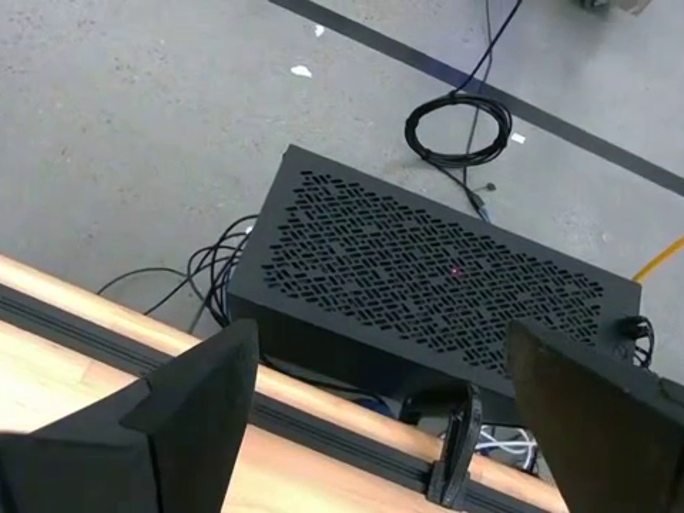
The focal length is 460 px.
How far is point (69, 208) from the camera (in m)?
1.185
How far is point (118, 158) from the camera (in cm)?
124.5
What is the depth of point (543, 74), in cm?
161.3
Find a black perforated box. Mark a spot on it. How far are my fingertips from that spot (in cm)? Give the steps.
Where the fingertips would meet: pixel (381, 338), depth ≈ 10.9 cm
Black perforated box: pixel (384, 285), depth ≈ 65.2 cm
Forward = object depth − fingertip depth = 65.2 − 10.9 = 54.3 cm
Right of the fingertips ≈ 5.7 cm
Down from the fingertips ≈ 1.8 cm
Straight-line distance = √(forward² + right² + down²) = √(54.3² + 5.7² + 1.8²) = 54.6 cm
